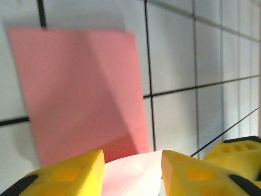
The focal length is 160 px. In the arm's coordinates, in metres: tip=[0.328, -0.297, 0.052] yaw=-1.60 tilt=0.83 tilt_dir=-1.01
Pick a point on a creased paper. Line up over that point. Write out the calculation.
Creased paper: at (82, 90)
Spot straight below the gripper: (91, 139)
Error right in the image ≈ -0.007 m
Error up in the image ≈ 0.040 m
Image right, in the arm's axes = (cos(yaw), sin(yaw)) = (cos(-1.60), sin(-1.60)) = (-0.029, -1.000)
Image up, in the arm's axes = (-sin(yaw), cos(yaw)) = (1.000, -0.029)
Move = error right × image right + error up × image up = -0.007 × (-0.029, -1.000) + 0.040 × (1.000, -0.029) = (0.040, 0.006) m
New position = tip + move = (0.328, -0.297) + (0.040, 0.006) = (0.368, -0.291) m
Length of the move = √(0.040² + 0.006²) = 0.040 m
Lined up already (within 0.02 m)? 0.040 ≥ 0.02, so no
